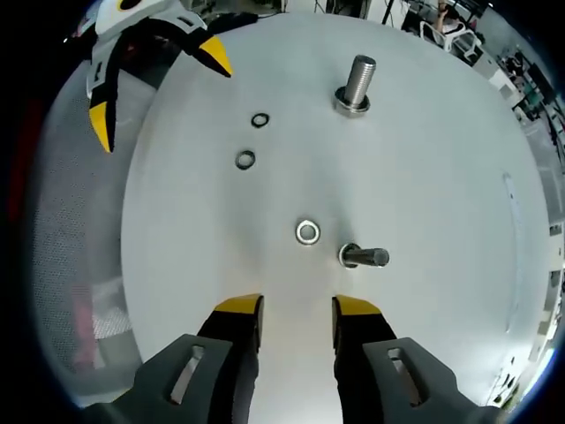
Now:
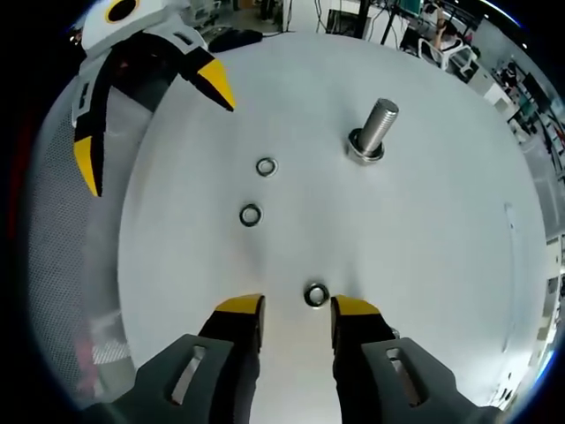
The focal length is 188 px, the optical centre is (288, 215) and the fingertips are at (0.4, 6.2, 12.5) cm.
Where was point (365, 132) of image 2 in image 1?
[349, 86]
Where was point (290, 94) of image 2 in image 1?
[283, 62]
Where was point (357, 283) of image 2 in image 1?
[347, 224]
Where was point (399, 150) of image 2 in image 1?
[386, 105]
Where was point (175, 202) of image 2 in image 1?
[178, 157]
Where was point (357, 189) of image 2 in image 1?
[345, 137]
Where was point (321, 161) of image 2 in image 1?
[311, 114]
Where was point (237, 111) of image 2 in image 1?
[234, 78]
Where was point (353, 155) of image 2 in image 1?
[340, 109]
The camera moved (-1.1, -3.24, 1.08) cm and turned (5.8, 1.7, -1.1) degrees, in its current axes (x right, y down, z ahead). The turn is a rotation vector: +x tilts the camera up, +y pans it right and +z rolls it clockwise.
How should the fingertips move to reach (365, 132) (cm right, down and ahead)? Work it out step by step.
Same point in image 1: (349, 86)
Lens distortion: too large to triangulate
Depth ~ 13.5 cm
Right of the camera ~ 6.3 cm
Down from the camera ~ -6.9 cm
From the fingertips = (right, down, depth) - fingertips = (6.3, -6.9, 13.5) - (0.4, 6.2, 12.5) = (5.9, -13.1, 1.0) cm
Between the fingers? no
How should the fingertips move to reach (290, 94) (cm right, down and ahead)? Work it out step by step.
Same point in image 1: (283, 62)
Lens distortion: too large to triangulate
Depth ~ 19.2 cm
Right of the camera ~ 0.3 cm
Down from the camera ~ -14.6 cm
From the fingertips = (right, down, depth) - fingertips = (0.3, -14.6, 19.2) - (0.4, 6.2, 12.5) = (-0.1, -20.8, 6.7) cm
Between the fingers? no
